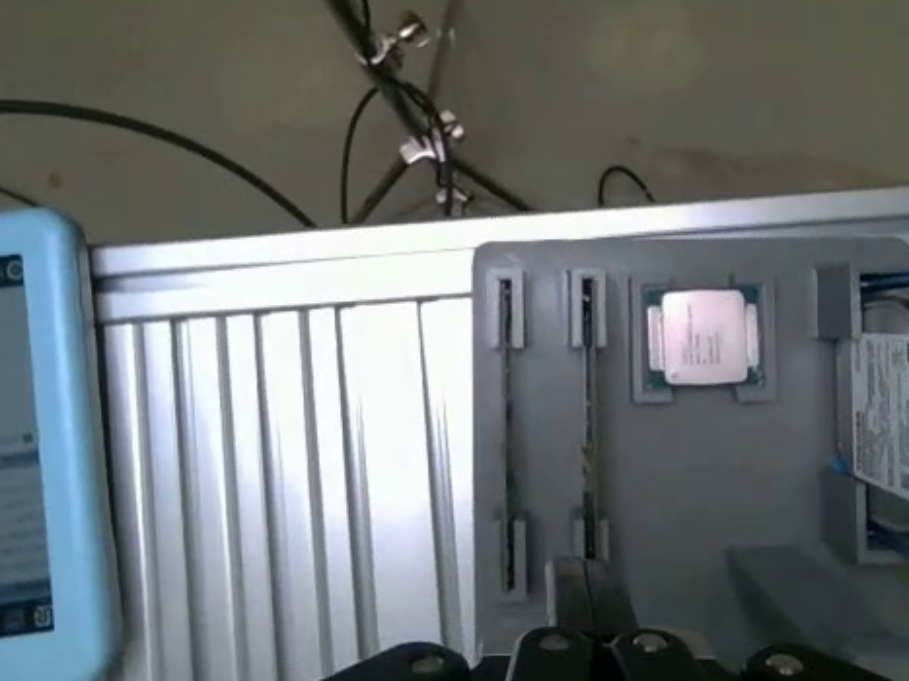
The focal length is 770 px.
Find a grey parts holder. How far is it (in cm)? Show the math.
Location: (662, 479)
Edge pixels: (476, 451), (834, 447)
Size in the image = √((834 - 476)² + (451 - 447)²) = 358 px
Real size ≈ 16.7 cm
Depth = focal length × real size / size in the image = 770 × 16.7 / 358 = 35.9 cm
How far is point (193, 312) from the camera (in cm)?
36.4
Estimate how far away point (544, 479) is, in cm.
35.4
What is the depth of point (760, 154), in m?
1.210
